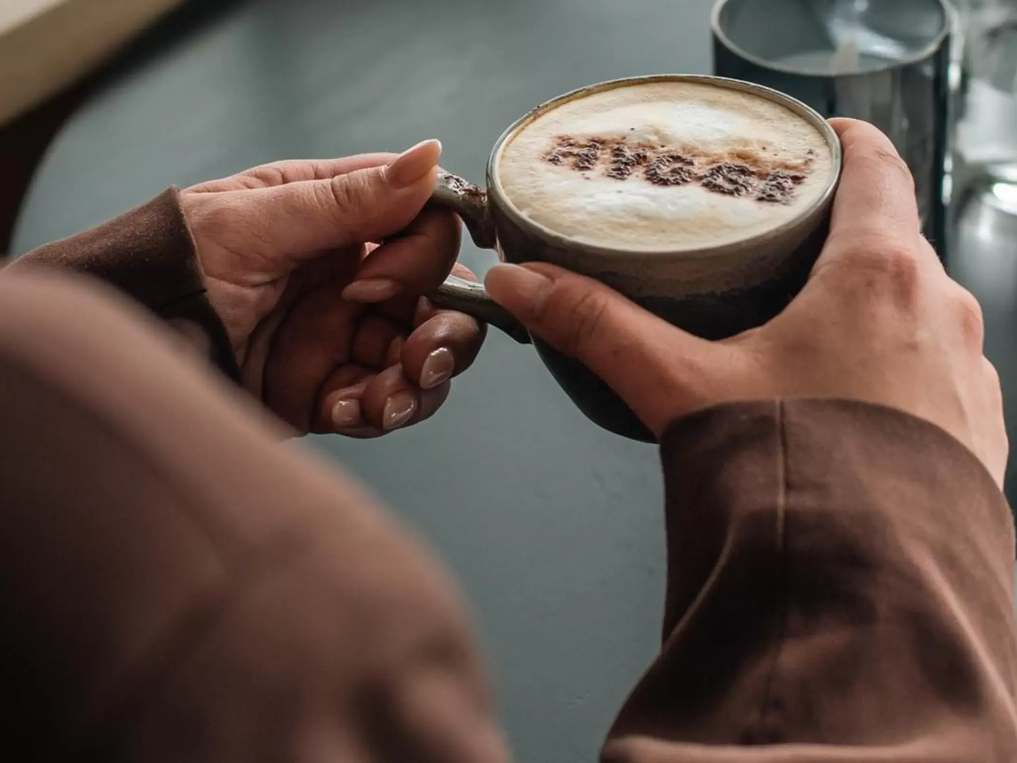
If I'm looking through this camera, how far away is the ceramic cappuccino cup at 655,207?
A: 13 inches
B: 60 inches
C: 28 inches
C
Distance of pixel 420,330 from the lens?
A: 19 inches
B: 49 inches
C: 31 inches
C
How far off is pixel 301,524 from whoever took this picture?
A: 188 inches
B: 20 inches
C: 90 inches
D: 43 inches
B
Tell me if pixel 693,314 is nearer to the camera than 12 inches.
A: No
B: Yes
A
What is the distance between pixel 420,330 and the ceramic cappuccino cup at 655,207, measured point to point?
A: 4 inches
B: 6 inches
A
